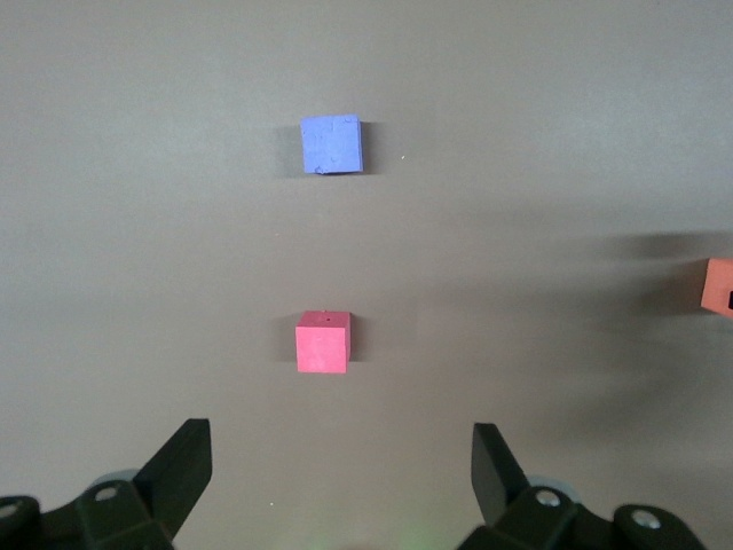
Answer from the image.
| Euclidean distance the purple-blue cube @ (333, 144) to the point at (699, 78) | 16.5 inches |
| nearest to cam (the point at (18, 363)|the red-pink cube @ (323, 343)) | the red-pink cube @ (323, 343) |
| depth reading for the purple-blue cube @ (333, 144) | 18.7 inches |
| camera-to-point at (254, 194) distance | 21.7 inches |
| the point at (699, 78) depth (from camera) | 19.6 inches |
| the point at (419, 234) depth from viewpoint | 21.8 inches |
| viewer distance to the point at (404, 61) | 20.0 inches |
